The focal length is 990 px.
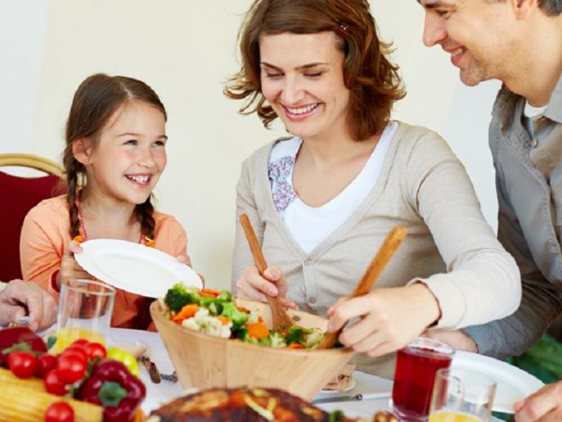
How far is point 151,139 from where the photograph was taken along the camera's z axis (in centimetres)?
287

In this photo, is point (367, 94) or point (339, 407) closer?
point (339, 407)

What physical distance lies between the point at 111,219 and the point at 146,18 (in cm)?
117

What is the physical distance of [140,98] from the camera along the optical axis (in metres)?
2.88

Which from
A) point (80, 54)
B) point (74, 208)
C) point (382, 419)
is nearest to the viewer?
point (382, 419)

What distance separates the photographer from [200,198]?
13.2 feet

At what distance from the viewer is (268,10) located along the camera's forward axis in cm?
241

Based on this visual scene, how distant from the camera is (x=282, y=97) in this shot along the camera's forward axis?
2.36 meters

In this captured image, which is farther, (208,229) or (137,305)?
(208,229)

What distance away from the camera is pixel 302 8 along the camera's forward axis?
2.37 metres

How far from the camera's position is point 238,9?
4.00 meters

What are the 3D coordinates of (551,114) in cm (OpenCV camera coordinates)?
(58, -21, 217)

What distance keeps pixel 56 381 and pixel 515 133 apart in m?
1.36

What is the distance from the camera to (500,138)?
7.84 feet

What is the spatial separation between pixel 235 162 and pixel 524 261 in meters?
1.82

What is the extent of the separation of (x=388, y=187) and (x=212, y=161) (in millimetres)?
1743

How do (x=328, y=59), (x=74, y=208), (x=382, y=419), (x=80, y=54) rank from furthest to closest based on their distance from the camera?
(x=80, y=54) > (x=74, y=208) > (x=328, y=59) > (x=382, y=419)

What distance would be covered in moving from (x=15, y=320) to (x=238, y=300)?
0.48 metres

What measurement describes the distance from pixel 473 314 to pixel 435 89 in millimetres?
2404

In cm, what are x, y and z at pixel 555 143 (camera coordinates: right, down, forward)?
(60, -15, 223)

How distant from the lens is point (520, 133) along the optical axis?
2324mm

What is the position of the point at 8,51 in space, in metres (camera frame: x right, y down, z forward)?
(-0.97, -0.57, 3.49)

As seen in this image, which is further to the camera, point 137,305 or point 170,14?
point 170,14
